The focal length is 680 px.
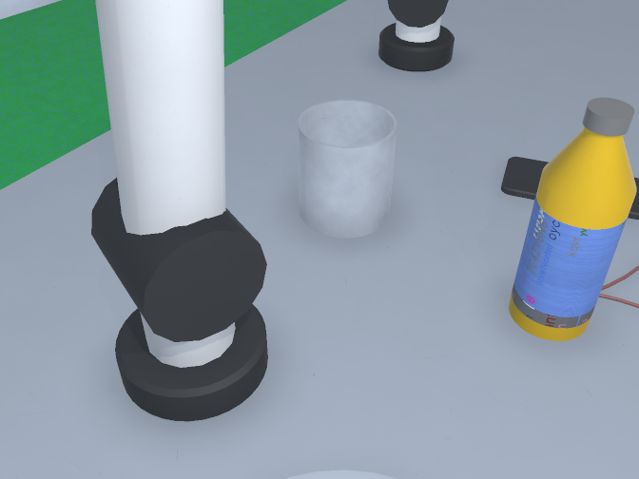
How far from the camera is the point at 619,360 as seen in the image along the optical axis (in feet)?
1.76

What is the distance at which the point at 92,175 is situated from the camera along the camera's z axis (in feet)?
2.42

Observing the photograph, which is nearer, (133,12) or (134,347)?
(133,12)

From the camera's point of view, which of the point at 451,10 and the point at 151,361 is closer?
the point at 151,361

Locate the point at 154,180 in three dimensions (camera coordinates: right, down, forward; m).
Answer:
(-0.095, -0.034, 0.387)

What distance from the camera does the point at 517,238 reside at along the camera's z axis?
2.154 feet

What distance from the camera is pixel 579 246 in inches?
19.34

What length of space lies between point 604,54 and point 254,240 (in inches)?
30.19

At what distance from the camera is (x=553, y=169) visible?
19.15 inches

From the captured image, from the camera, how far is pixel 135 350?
0.50 m

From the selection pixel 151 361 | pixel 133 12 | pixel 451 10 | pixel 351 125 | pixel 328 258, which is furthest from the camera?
pixel 451 10

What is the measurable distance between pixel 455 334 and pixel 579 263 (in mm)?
115

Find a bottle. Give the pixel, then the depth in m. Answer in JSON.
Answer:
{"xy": [575, 226], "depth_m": 0.483}

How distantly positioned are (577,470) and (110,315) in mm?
381

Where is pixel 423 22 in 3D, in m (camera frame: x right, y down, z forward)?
(0.138, -0.288, 0.900)

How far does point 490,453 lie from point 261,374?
173 millimetres

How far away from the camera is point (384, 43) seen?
3.087ft

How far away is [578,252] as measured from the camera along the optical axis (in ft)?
1.62
